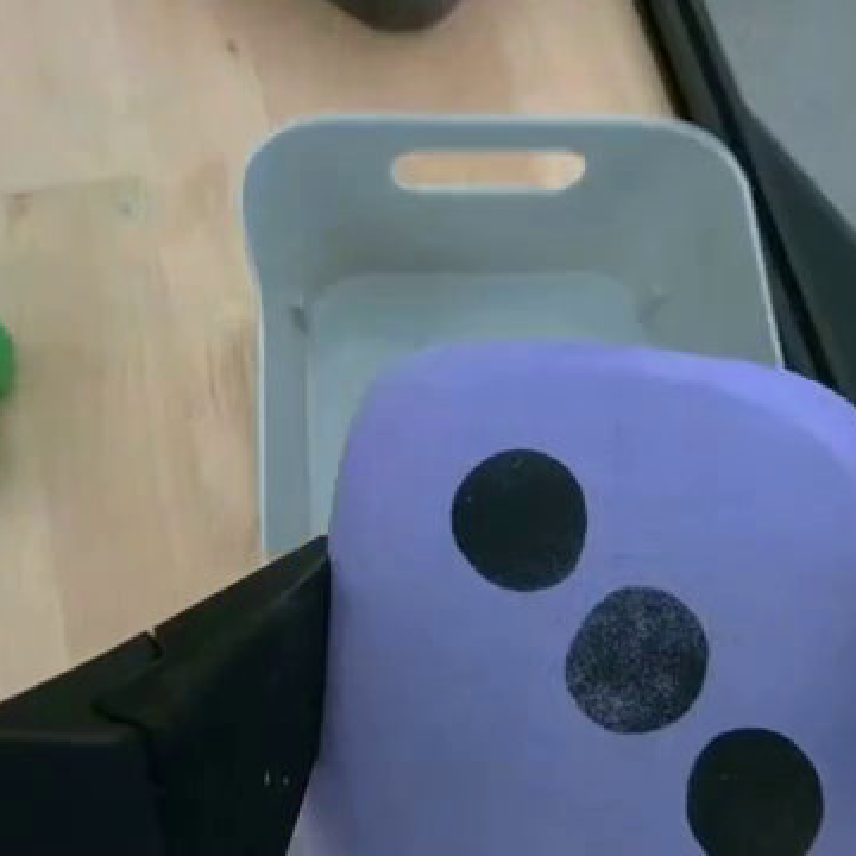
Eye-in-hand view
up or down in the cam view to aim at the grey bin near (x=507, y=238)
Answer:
Up.
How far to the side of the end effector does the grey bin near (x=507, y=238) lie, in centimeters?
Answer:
Left by 1.9 centimetres.
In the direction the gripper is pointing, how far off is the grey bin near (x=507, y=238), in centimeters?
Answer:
Approx. 17.5 centimetres.
